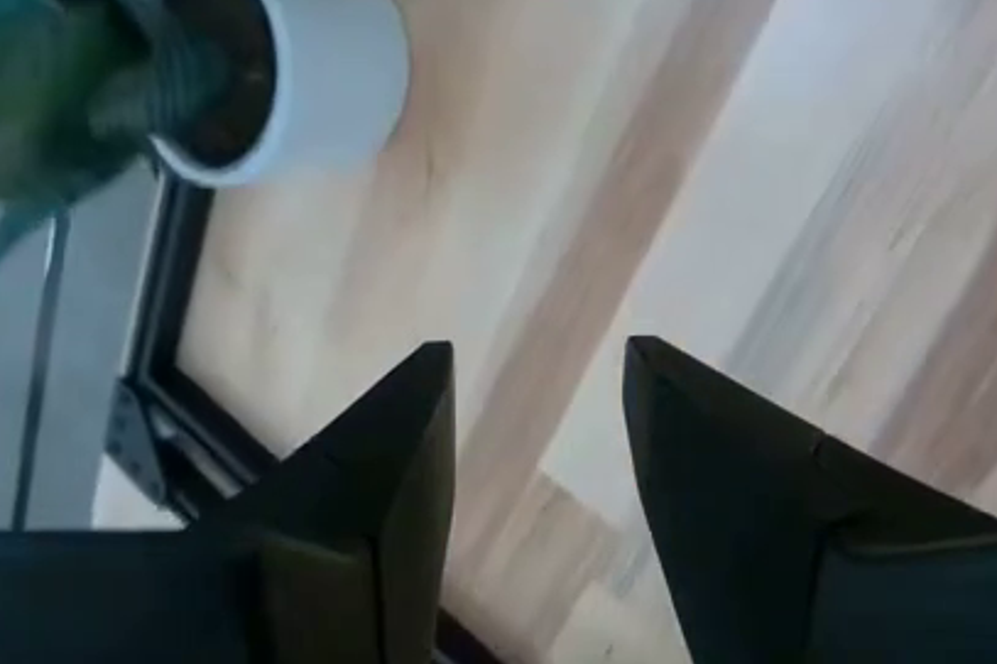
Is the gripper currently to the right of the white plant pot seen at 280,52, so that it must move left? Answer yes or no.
Yes.
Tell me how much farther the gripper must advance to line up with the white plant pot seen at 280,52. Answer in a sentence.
To be level with the white plant pot seen at 280,52, the gripper must still advance 201 mm.
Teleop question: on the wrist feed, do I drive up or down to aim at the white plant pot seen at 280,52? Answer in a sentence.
In the wrist camera image, pointing straight at the white plant pot seen at 280,52 requires the gripper to move up.
